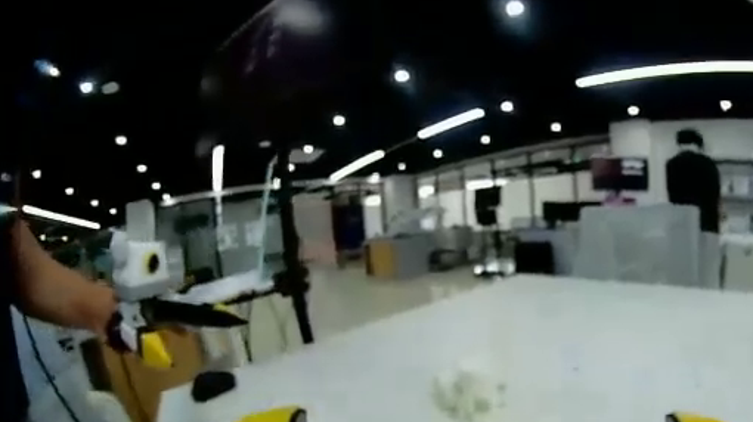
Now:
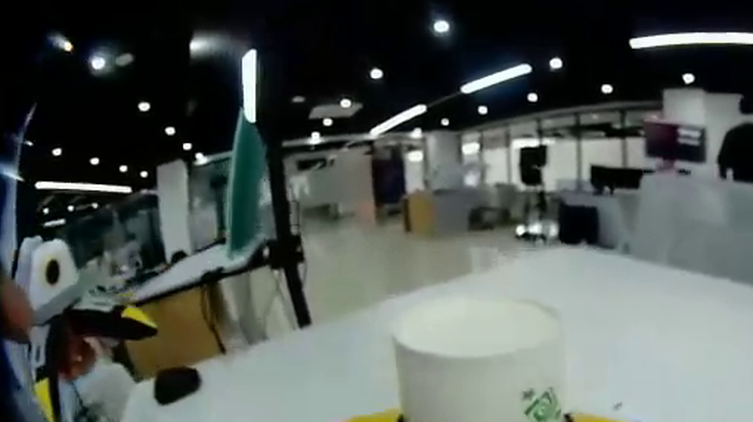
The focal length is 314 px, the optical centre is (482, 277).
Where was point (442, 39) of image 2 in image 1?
[402, 87]
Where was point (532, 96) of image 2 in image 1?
[485, 138]
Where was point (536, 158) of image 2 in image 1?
[491, 199]
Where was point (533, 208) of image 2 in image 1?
[490, 248]
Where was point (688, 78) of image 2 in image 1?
[633, 111]
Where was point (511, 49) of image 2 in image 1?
[466, 93]
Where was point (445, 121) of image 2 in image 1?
[401, 166]
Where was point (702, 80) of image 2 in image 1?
[646, 111]
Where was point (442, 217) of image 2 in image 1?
[403, 260]
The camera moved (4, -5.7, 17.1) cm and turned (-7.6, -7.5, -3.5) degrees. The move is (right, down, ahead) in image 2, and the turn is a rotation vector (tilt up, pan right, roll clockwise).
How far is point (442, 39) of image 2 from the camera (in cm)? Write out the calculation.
Same point in image 1: (402, 87)
Lens distortion: too large to triangulate
Depth ≈ 301.0 cm
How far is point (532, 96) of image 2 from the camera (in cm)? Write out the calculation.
Same point in image 1: (485, 138)
Lens distortion: too large to triangulate
Depth ≈ 524.2 cm
